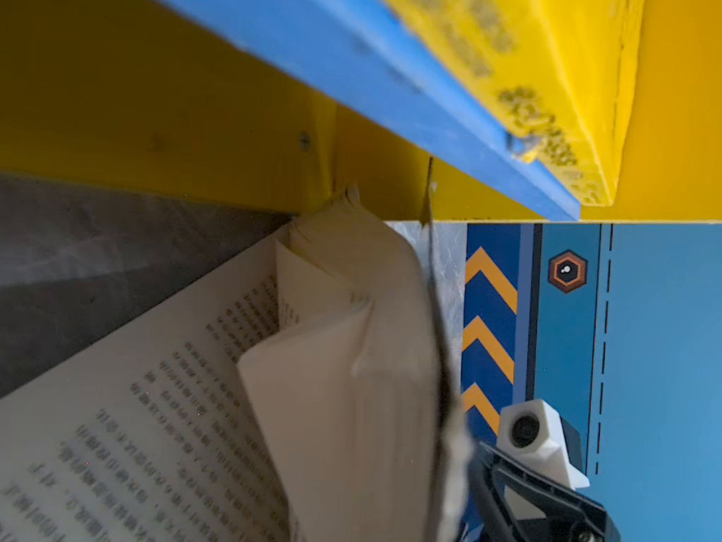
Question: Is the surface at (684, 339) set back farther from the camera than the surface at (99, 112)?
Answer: yes

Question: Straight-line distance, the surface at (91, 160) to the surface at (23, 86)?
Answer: ~2.5cm

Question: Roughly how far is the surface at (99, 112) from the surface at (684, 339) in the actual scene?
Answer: ~56.1cm

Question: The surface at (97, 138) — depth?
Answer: ~16.1cm

